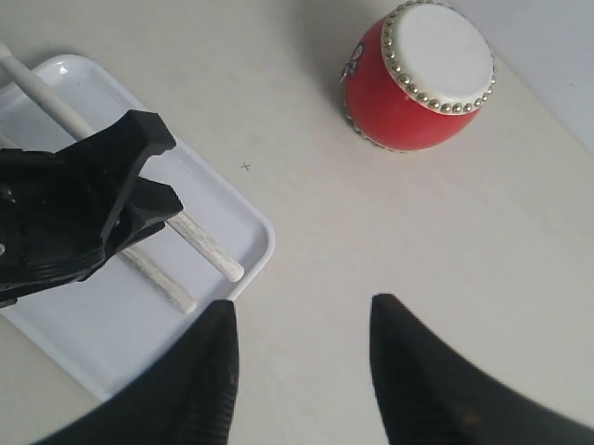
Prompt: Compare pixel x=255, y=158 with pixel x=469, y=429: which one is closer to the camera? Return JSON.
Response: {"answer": "pixel x=469, y=429"}

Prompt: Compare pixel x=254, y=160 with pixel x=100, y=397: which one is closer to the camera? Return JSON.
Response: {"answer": "pixel x=100, y=397"}

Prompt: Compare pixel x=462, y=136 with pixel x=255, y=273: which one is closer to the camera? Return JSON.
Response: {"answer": "pixel x=255, y=273"}

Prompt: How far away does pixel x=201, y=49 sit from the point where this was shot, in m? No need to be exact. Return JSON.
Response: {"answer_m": 0.47}

